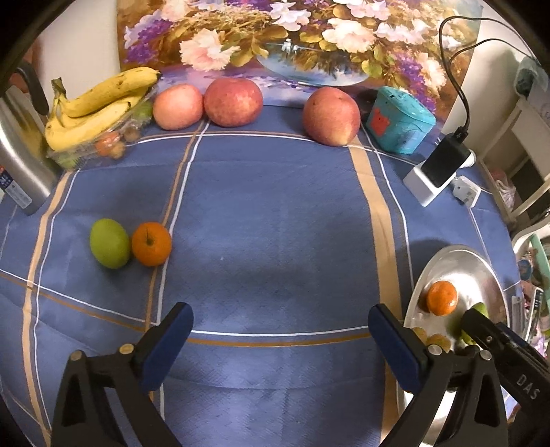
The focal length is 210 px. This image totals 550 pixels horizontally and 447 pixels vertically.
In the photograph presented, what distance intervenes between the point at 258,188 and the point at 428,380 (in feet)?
0.662

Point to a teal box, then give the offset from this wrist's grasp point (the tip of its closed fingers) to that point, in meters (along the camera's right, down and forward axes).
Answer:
(399, 120), offset (0.164, -0.199, 0.086)

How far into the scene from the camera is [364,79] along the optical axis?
0.237m

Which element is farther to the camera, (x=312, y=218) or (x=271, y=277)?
(x=312, y=218)

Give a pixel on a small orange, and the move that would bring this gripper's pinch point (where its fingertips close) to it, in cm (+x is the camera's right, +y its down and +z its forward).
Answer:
(151,243), offset (-10.1, -3.3, 1.7)

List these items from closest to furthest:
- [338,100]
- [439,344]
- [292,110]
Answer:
[439,344], [338,100], [292,110]

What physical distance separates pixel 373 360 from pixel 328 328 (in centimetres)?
5.4

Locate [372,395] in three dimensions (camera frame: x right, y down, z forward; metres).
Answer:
(0.083, 0.136, 0.136)

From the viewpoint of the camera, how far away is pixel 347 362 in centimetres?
14.8

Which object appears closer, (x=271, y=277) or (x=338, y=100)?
(x=271, y=277)

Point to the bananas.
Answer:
[100, 107]

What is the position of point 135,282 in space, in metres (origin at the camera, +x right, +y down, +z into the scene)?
(-0.127, 0.036, 0.153)

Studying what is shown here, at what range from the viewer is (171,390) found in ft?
0.400

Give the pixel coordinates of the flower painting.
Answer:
(296,38)

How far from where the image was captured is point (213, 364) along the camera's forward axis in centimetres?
13.8

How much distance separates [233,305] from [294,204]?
0.109m

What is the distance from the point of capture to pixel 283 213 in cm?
19.7

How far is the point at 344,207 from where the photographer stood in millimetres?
207

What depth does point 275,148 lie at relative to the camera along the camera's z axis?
234 millimetres

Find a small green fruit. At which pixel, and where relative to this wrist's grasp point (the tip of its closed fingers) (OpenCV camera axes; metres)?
(109, 243), offset (-0.143, -0.033, 0.006)

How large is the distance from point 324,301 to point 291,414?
101 mm

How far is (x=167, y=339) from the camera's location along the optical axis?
7.6 cm
